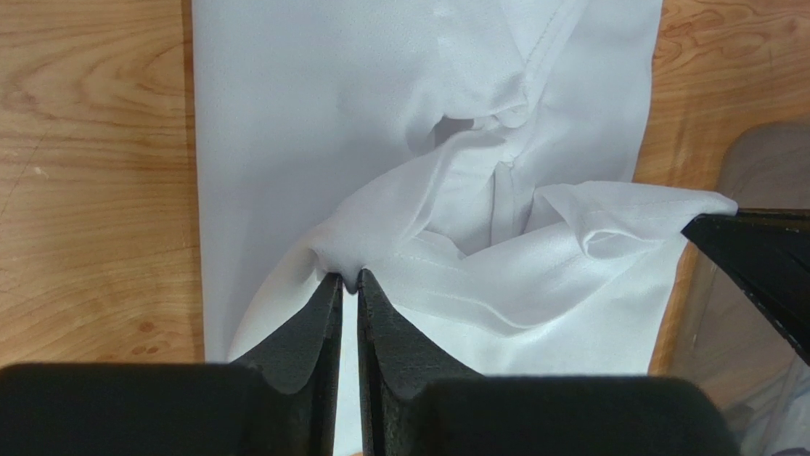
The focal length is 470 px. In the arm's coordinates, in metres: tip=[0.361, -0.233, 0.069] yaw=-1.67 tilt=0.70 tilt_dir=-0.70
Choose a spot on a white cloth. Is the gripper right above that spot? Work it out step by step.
White cloth: at (363, 46)
Where the gripper would land: (294, 229)
Offset right in the image ~ 0.028 m
Offset up in the image ~ 0.072 m
Image right, in the arm's axes = (cos(yaw), sin(yaw)) = (cos(-1.67), sin(-1.67)) = (-0.099, -0.995)
Image up, in the arm's axes = (-sin(yaw), cos(yaw)) = (0.995, -0.099)
Move = offset right * image right + offset up * image up = 0.028 * (-0.099, -0.995) + 0.072 * (0.995, -0.099) = (0.069, -0.035) m
Goal = tip + move = (0.361, -0.233) + (0.069, -0.035) = (0.430, -0.268) m
Length of the move = sqrt(0.069**2 + (-0.035)**2) = 0.077 m
Lined up (within 0.02 m)? 0.077 >= 0.02, so no
